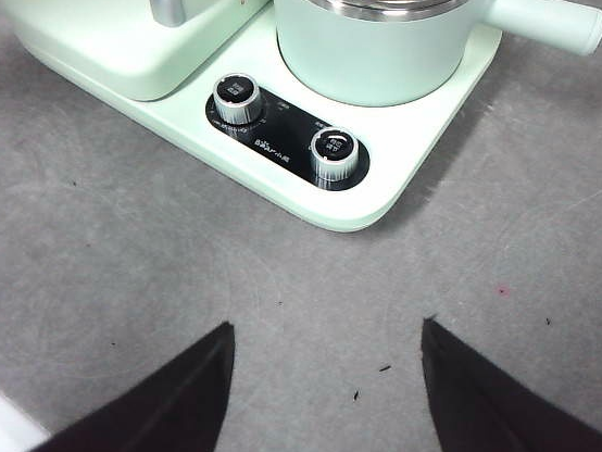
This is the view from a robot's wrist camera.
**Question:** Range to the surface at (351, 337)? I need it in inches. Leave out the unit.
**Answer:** 13.6

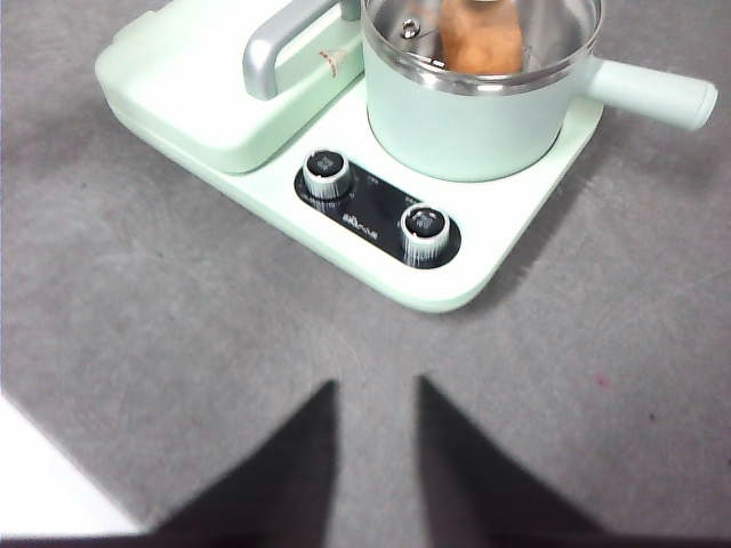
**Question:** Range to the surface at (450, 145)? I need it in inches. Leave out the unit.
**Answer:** 13.6

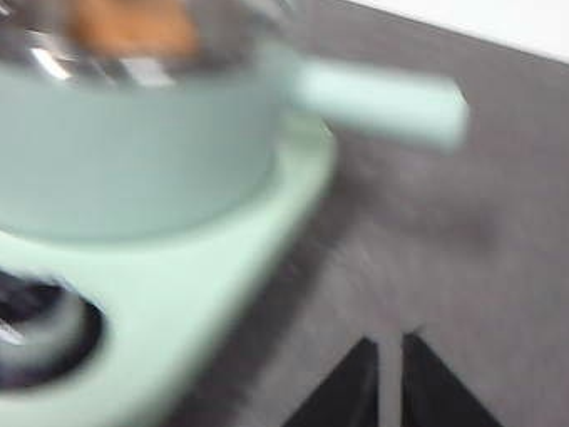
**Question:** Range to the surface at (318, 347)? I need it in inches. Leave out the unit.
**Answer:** 14.4

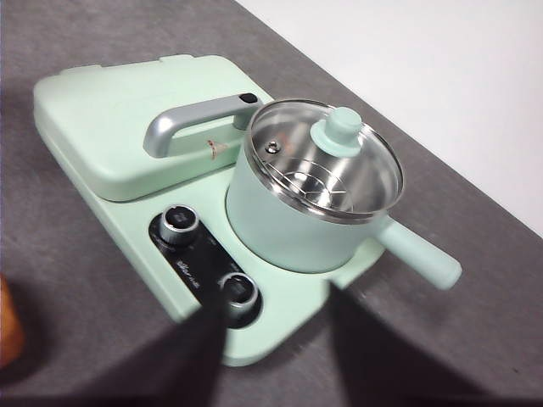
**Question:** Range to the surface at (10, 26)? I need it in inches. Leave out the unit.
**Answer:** 22.2

